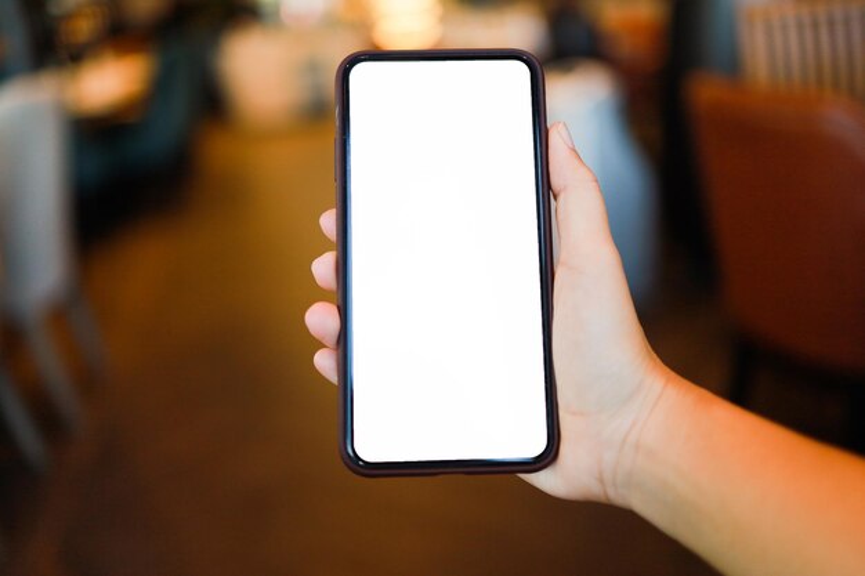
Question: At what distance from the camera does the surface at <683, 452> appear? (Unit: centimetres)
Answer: 48.4

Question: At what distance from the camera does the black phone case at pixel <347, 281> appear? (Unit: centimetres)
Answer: 47.7

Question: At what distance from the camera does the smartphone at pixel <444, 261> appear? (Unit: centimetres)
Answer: 47.7

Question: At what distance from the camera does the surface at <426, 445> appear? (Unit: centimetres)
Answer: 47.9

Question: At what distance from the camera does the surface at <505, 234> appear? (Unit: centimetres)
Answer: 48.1

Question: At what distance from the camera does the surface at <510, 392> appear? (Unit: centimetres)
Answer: 48.2

